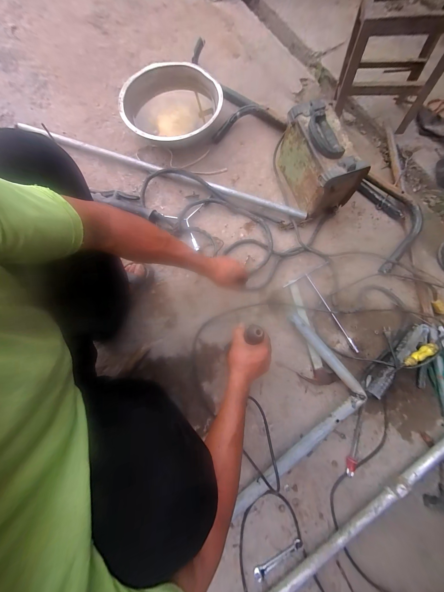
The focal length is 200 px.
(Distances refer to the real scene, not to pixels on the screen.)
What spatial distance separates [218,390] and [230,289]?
324 millimetres

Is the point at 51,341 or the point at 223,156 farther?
the point at 223,156

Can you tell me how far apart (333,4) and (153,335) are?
1827 millimetres

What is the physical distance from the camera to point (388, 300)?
2.150 ft

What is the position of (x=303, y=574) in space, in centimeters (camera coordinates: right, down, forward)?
(20.0, 68.4, 49.6)

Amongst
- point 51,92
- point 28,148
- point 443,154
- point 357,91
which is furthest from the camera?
point 51,92

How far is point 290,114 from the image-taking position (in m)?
0.632

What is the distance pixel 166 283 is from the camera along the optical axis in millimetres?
697

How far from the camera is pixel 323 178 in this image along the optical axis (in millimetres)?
578

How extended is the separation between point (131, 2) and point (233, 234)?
1.458 metres

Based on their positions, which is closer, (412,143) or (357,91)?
(357,91)

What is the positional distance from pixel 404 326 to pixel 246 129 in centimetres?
94.5

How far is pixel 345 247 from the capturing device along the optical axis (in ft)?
2.386

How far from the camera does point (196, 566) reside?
0.759 feet

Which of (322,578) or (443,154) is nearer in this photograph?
(322,578)

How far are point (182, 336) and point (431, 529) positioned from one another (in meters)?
0.909

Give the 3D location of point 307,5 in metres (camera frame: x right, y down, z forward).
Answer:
(0.427, -1.448, 1.006)

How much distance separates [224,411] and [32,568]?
27.3 cm

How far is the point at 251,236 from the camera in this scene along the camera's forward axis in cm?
73.0

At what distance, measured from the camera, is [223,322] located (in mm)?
669

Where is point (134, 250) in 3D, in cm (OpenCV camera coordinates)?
(-16.7, -8.7, 38.5)

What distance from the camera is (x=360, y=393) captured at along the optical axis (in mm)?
552

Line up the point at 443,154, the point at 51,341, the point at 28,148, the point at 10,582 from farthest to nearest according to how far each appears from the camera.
the point at 443,154 → the point at 28,148 → the point at 51,341 → the point at 10,582
